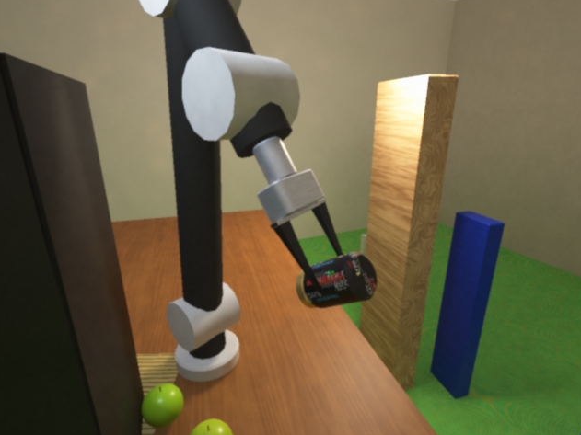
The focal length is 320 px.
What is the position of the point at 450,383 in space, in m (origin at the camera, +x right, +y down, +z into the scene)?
(0.798, 0.831, 1.606)

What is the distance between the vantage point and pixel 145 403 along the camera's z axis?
0.567m

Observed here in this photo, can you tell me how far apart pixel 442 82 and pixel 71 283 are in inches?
50.74

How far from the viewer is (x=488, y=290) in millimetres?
1415

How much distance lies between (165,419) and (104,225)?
0.354 meters

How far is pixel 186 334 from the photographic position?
0.654 metres

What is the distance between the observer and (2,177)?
0.241 m

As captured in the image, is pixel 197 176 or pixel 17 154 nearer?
pixel 17 154

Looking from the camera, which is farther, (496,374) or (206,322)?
(496,374)

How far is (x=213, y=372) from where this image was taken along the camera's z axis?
2.220ft

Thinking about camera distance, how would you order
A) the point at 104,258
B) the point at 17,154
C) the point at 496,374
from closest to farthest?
the point at 17,154 → the point at 104,258 → the point at 496,374

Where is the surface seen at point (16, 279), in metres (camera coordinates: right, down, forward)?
(-0.225, 0.051, 0.264)

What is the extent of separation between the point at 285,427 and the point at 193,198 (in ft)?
1.464

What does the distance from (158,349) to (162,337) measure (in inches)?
1.74

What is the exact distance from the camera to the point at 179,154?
0.543 meters

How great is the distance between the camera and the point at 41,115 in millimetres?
282

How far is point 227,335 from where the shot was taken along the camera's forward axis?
770 mm
